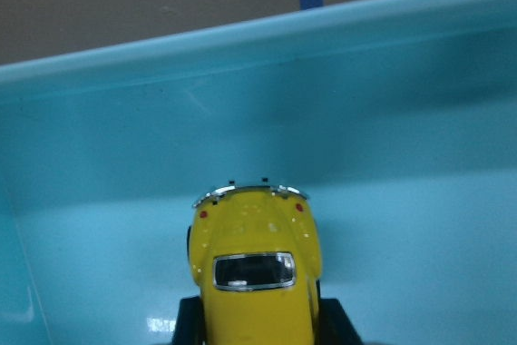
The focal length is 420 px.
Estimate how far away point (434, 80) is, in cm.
17.7
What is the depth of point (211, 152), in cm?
20.6
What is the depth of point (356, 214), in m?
0.20
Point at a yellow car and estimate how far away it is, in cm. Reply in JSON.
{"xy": [254, 243], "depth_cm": 14.4}
